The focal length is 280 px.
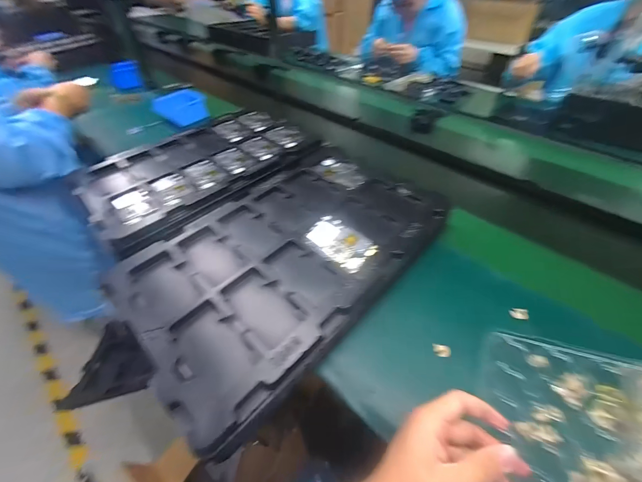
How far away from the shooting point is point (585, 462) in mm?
324

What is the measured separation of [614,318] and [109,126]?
4.840ft

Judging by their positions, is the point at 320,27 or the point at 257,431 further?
the point at 320,27

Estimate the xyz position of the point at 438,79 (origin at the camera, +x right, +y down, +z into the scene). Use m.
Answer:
(0.497, -0.683, 1.186)

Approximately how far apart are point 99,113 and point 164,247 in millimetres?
848

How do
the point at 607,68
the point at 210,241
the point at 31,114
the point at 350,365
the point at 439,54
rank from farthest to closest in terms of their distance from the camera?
the point at 439,54 > the point at 607,68 > the point at 31,114 > the point at 210,241 > the point at 350,365

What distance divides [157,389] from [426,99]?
1.173 m

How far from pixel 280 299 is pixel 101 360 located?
657 mm

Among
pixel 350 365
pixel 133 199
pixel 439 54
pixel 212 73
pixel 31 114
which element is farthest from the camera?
pixel 212 73

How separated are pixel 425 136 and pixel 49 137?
1.044 meters

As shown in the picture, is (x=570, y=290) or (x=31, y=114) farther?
(x=31, y=114)

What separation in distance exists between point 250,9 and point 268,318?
195.4 centimetres

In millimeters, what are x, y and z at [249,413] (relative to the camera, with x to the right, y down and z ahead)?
(-84, 203, 330)

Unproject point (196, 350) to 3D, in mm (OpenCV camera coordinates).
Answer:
(-170, 150, 383)

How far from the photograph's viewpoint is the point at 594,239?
704 mm

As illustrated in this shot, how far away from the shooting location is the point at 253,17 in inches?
63.96

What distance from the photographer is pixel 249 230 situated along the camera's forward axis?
1.723 feet

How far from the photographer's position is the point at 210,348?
1.271ft

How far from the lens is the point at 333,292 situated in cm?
42.4

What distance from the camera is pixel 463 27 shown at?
123.3 centimetres

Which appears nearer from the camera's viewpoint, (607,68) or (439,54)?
(607,68)

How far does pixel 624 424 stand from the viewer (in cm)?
33.9

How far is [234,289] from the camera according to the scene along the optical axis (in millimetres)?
440
